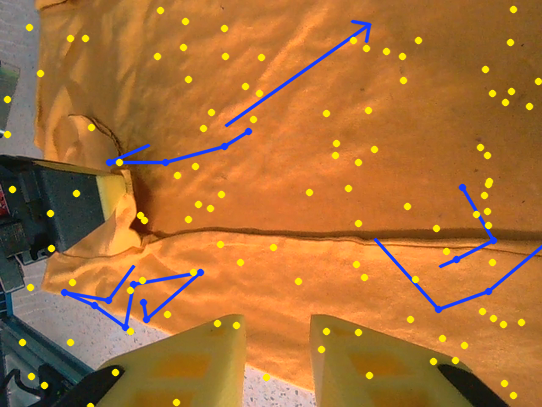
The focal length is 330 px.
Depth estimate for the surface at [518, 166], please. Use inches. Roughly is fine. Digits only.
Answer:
6
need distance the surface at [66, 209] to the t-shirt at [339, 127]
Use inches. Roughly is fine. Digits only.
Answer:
7
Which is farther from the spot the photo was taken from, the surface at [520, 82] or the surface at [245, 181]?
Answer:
surface at [245, 181]
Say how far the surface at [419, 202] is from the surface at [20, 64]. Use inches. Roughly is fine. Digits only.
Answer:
22
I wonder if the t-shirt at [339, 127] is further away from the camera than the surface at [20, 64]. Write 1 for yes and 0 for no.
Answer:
0
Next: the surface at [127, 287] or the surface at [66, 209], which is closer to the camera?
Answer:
surface at [66, 209]
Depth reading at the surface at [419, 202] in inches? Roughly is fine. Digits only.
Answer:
7
